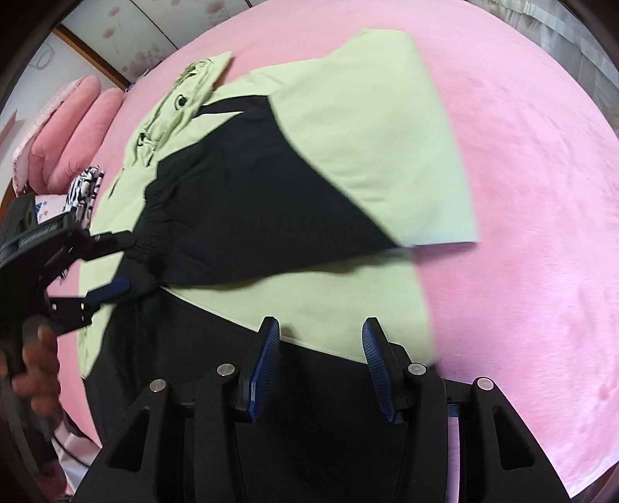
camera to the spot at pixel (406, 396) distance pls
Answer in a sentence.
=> Looking through the camera, the spot at pixel (406, 396) is about 6.7 cm away.
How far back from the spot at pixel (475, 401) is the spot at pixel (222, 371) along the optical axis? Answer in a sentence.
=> Seen from the camera, the spot at pixel (222, 371) lies further off than the spot at pixel (475, 401) by about 2.2 cm.
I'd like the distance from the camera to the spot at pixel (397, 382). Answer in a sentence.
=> The camera is separated from the spot at pixel (397, 382) by 7.2 cm.
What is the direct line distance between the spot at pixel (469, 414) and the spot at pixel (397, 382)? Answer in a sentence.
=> Measured in 3D, the distance from the spot at pixel (469, 414) to the spot at pixel (397, 382) is 3.0 cm.
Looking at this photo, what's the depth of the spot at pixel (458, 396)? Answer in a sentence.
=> The distance between the lens and the spot at pixel (458, 396) is 6.2 cm.
